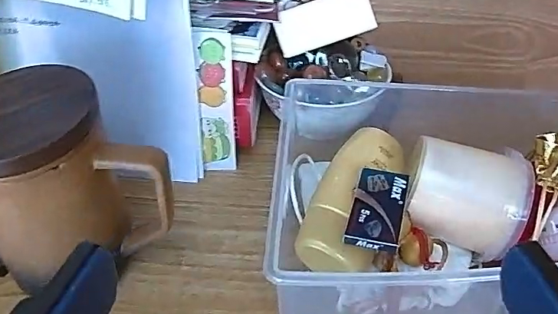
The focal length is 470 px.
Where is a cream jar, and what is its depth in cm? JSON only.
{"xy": [467, 196], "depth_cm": 23.7}
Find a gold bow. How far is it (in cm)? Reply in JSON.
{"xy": [554, 158], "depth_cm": 24.0}
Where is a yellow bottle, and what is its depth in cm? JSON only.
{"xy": [336, 212], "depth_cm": 23.6}
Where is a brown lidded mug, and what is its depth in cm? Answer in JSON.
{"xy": [33, 176], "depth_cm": 18.3}
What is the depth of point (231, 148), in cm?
33.5
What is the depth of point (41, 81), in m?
0.22
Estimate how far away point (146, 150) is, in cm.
22.2
